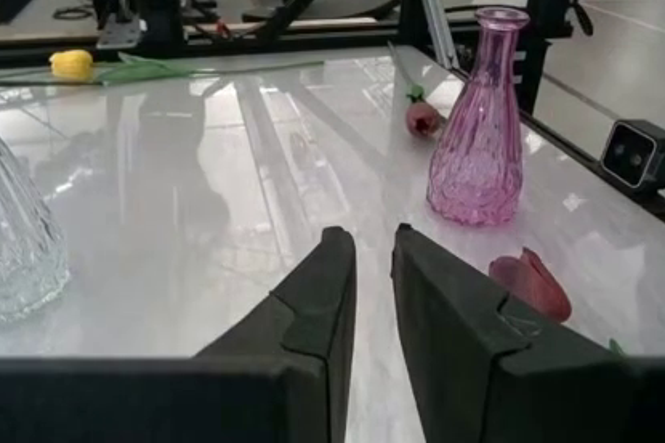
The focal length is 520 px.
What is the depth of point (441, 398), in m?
0.075
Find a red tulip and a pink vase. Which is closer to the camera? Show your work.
Red tulip: at (521, 273), depth ≈ 28.1 cm
Pink vase: at (475, 186), depth ≈ 36.8 cm
Compare the depths: 28.1 < 36.8
Closer: red tulip
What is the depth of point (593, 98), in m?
3.149
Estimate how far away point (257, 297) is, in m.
0.313
